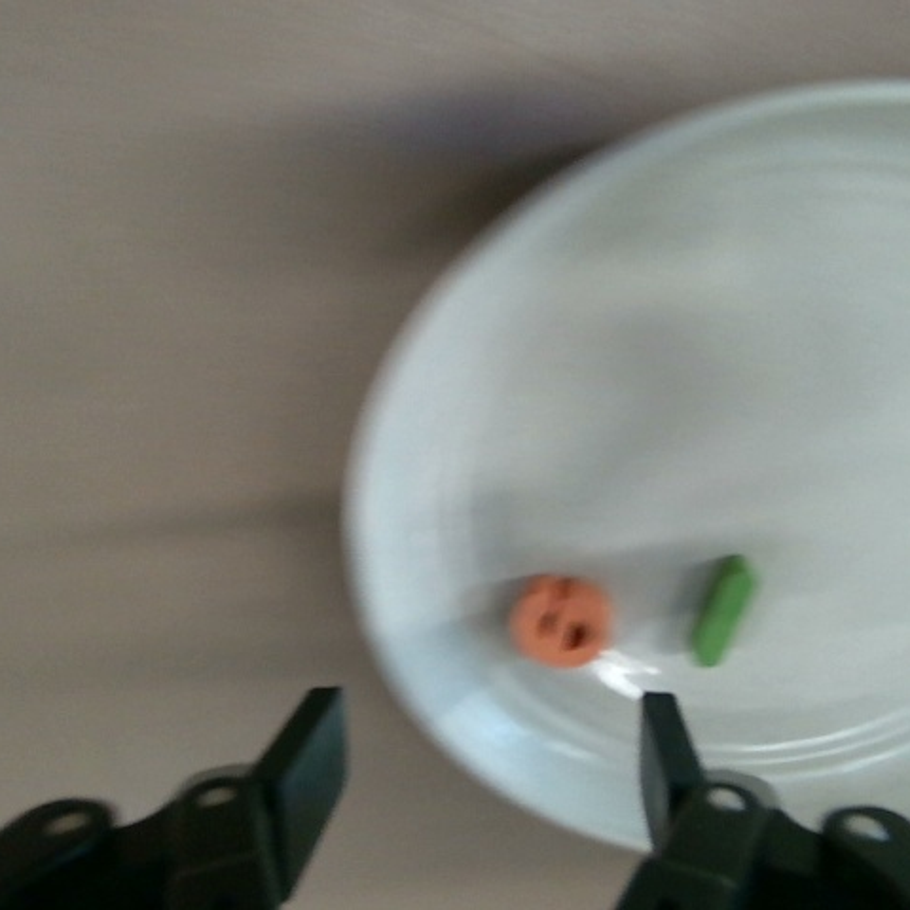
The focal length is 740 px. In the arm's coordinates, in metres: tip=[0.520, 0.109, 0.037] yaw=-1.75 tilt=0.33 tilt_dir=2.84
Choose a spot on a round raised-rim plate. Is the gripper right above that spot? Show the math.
Round raised-rim plate: at (819, 332)
Where the gripper would land: (507, 634)
Gap right in the image ≈ 0.070 m
Gap up in the image ≈ 0.081 m
Image right, in the arm's axes = (cos(yaw), sin(yaw)) = (cos(-1.75), sin(-1.75)) = (-0.178, -0.984)
Image up, in the arm's axes = (-sin(yaw), cos(yaw)) = (0.984, -0.178)
Move = gap right · image right + gap up · image up = 0.070 · (-0.178, -0.984) + 0.081 · (0.984, -0.178) = (0.067, -0.083) m
New position = tip + move = (0.520, 0.109) + (0.067, -0.083) = (0.587, 0.026) m
Length of the move = √(0.067² + (-0.083)²) = 0.107 m
Lined up (within 0.02 m)? 0.107 ≥ 0.02, so no
